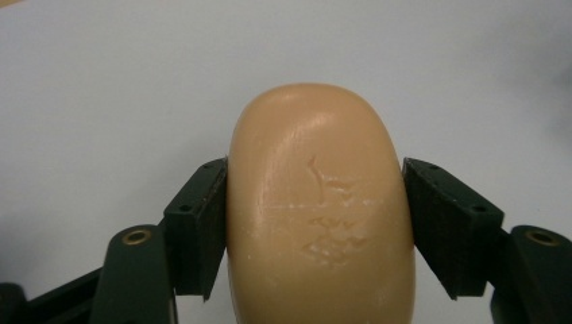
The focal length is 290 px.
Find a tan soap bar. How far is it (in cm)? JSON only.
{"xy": [320, 238], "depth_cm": 7.8}
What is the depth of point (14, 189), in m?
0.179
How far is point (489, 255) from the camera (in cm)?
6.8
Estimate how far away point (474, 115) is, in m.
0.214
